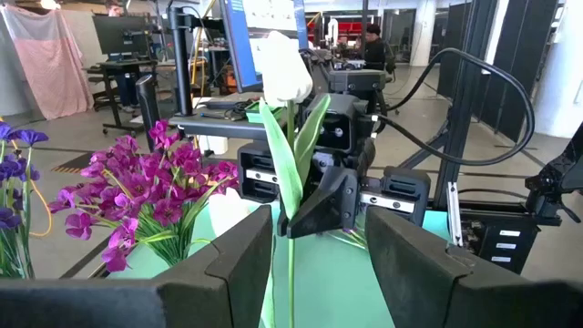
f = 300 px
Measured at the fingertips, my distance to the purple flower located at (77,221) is thirty-one centimetres.
